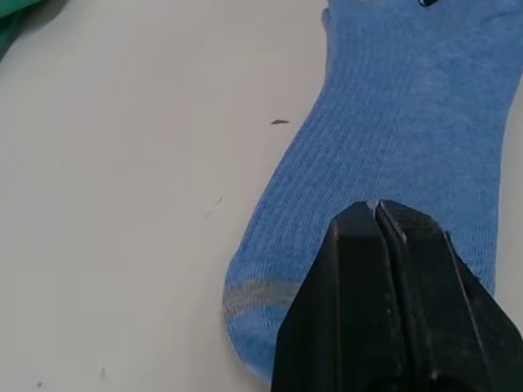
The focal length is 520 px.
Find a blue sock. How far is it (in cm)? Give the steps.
Pixel: (404, 123)
Opposite edges: (280, 162), (497, 202)
Apparent span = √((497 - 280)² + (202 - 162)²) = 221 px
True span ≈ 7.9 cm
Distance from the camera = focal length × true span / apparent span = 520 × 7.9 / 221 = 18.6 cm
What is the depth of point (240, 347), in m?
0.143
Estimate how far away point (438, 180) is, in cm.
18.3
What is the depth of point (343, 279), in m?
0.067
